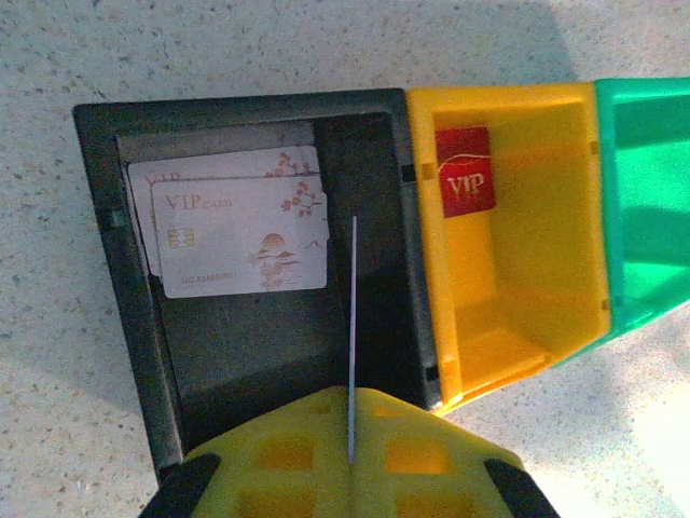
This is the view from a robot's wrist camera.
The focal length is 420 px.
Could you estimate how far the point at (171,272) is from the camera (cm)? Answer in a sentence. The point at (171,272) lies at roughly 20.3 cm from the camera.
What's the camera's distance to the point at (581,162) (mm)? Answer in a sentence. In camera coordinates, the point at (581,162) has a depth of 228 mm.
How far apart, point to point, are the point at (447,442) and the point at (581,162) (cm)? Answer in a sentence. The real-world distance between the point at (447,442) and the point at (581,162) is approximately 21.3 cm.
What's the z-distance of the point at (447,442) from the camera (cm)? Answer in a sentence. The estimated depth of the point at (447,442) from the camera is 6.7 cm.
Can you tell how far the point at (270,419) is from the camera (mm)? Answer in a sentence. In camera coordinates, the point at (270,419) has a depth of 75 mm.
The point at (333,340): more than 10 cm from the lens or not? Yes
